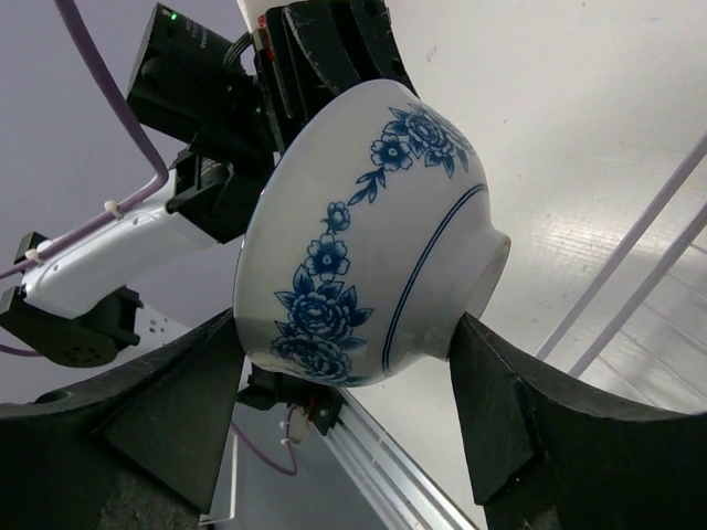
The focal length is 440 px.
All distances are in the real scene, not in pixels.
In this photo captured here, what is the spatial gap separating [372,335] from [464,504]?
416 millimetres

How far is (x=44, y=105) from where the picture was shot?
681 millimetres

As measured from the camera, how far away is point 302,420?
0.720 meters

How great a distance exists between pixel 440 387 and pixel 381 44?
40.3cm

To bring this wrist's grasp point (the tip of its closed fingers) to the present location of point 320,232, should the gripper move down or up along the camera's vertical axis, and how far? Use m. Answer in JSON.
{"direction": "up", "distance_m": 0.027}

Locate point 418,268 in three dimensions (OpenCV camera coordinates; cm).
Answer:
(1.6, 0.2, 12.1)

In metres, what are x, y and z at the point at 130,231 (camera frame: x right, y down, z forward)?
(-0.186, -0.026, 0.347)

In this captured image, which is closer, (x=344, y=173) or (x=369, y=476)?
(x=344, y=173)

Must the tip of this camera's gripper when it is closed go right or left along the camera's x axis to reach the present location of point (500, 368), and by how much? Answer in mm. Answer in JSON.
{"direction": "right", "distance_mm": 35}

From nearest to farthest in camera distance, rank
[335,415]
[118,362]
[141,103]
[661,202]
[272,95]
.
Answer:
[272,95], [141,103], [661,202], [118,362], [335,415]

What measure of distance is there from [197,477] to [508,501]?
0.235 feet

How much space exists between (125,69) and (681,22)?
76.9 centimetres

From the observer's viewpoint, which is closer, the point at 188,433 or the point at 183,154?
the point at 188,433

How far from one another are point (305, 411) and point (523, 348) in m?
0.409

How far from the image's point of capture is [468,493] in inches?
17.81

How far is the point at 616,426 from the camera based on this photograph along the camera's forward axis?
51 millimetres

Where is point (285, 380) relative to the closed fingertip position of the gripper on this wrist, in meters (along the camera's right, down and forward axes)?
(-0.116, 0.167, 0.537)

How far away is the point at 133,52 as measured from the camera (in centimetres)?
72.2

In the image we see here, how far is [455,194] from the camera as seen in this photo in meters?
0.127

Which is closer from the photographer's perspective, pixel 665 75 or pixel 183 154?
pixel 183 154

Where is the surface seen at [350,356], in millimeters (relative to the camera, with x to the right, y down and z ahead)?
(-3, 28, 130)

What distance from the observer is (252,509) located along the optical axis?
81.2 cm

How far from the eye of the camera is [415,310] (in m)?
0.126

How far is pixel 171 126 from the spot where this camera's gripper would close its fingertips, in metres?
0.190

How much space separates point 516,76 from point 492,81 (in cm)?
3.8

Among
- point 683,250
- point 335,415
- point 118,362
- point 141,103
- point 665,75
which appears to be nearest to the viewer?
point 141,103

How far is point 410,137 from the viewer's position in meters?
0.125
